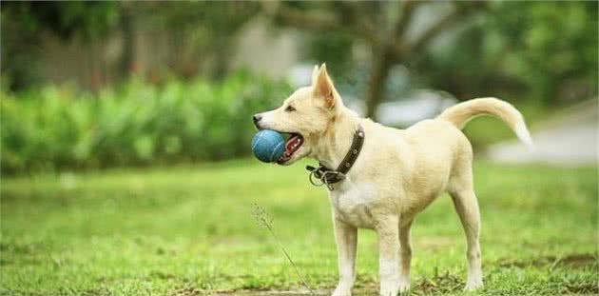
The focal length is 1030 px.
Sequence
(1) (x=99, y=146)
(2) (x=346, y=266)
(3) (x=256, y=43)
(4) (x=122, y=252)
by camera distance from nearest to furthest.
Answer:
(2) (x=346, y=266) → (4) (x=122, y=252) → (1) (x=99, y=146) → (3) (x=256, y=43)

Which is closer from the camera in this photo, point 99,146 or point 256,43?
point 99,146

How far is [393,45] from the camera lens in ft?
69.9

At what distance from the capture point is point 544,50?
26734 millimetres

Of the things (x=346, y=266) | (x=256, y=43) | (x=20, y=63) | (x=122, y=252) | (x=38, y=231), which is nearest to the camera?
(x=346, y=266)

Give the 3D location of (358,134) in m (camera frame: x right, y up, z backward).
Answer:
(0.33, 0.07, -5.66)

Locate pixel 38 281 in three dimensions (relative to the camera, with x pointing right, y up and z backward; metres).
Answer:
(-1.81, -0.92, -7.11)

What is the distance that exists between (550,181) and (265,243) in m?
6.35

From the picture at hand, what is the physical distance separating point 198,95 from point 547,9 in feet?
23.6

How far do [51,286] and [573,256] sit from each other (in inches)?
157

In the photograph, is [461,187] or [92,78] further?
[92,78]

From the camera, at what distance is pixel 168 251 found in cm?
891

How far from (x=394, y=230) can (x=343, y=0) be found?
51.1 ft

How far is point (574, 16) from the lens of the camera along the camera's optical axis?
1970cm

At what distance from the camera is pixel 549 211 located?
460 inches

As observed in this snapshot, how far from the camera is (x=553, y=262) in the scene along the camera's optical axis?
773 centimetres

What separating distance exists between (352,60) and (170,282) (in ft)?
69.7

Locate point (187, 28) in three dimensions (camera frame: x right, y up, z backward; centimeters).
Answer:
(-221, 237, -2030)

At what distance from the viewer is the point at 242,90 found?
21.1m

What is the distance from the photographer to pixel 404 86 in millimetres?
32594

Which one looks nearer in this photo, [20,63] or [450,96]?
[20,63]

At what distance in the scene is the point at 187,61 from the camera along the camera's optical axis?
1033 inches

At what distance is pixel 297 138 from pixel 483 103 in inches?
53.8
